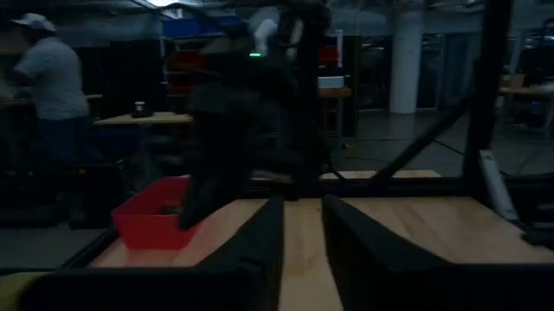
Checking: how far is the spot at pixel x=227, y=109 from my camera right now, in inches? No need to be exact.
Approx. 11 in
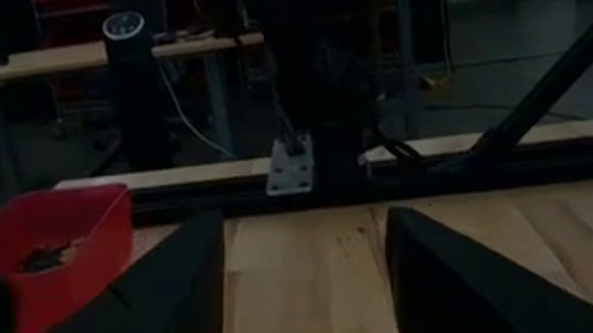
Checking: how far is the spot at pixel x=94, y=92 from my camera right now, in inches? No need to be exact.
Approx. 140 in
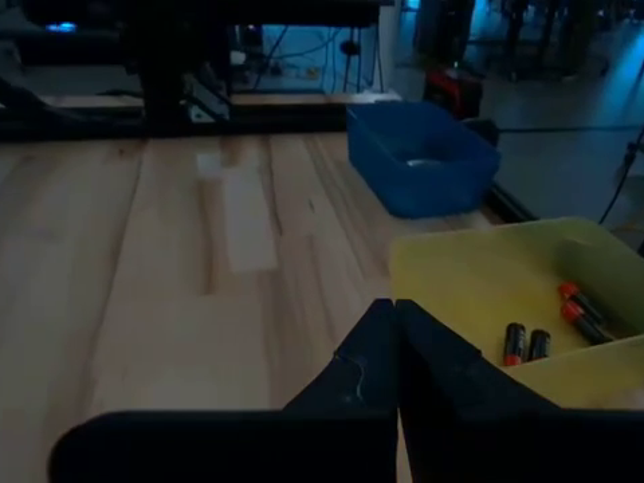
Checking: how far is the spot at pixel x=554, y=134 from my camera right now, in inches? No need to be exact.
Approx. 114 in
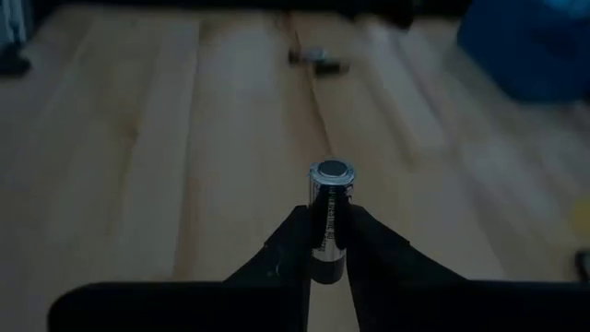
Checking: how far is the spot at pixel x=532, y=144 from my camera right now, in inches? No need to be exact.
Approx. 13 in
